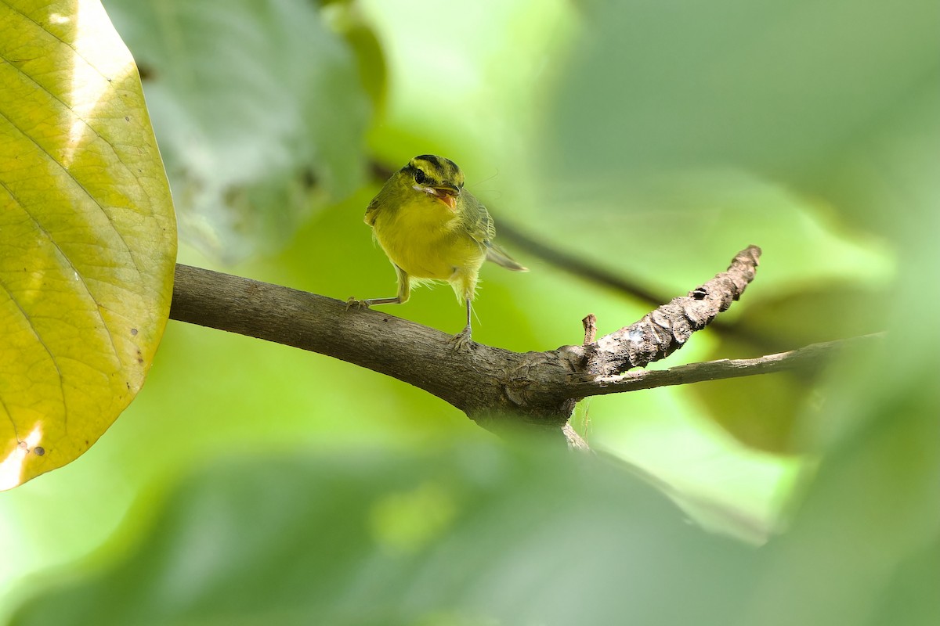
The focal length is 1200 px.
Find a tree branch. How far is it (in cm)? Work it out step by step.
Pixel: (433, 354)
Edge pixels: (170, 316), (748, 368)
Apparent size = √((748 − 170)² + (368 − 316)²) = 580 px
Real size ≈ 18.1 cm
Depth = focal length × real size ÷ apparent size = 1200 × 18.1 ÷ 580 = 37.4 cm
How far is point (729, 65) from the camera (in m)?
0.217
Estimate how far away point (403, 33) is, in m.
0.447
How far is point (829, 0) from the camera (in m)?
0.217
